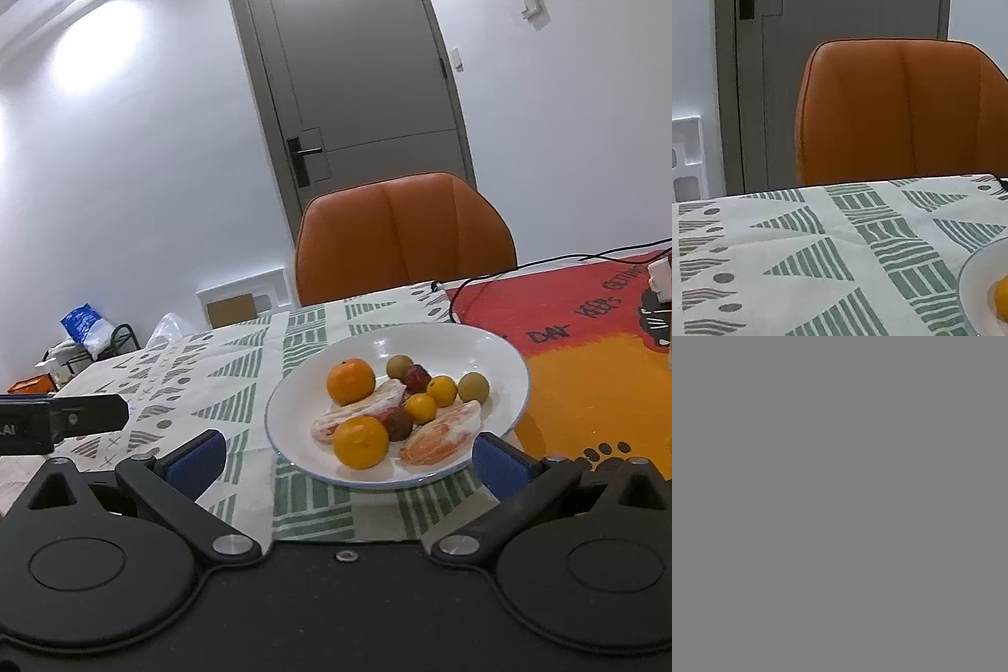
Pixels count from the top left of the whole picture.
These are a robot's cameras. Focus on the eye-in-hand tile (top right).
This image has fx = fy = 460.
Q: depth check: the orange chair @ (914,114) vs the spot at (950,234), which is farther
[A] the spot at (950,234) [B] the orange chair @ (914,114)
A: [B] the orange chair @ (914,114)
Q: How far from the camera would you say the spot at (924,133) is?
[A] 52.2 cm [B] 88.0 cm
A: [B] 88.0 cm
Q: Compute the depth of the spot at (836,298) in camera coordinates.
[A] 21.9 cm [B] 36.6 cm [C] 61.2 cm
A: [B] 36.6 cm
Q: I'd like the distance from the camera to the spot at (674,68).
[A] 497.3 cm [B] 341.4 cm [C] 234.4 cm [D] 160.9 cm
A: [D] 160.9 cm
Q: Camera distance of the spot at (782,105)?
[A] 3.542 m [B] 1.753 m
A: [B] 1.753 m
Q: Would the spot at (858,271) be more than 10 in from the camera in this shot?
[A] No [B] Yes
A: [B] Yes
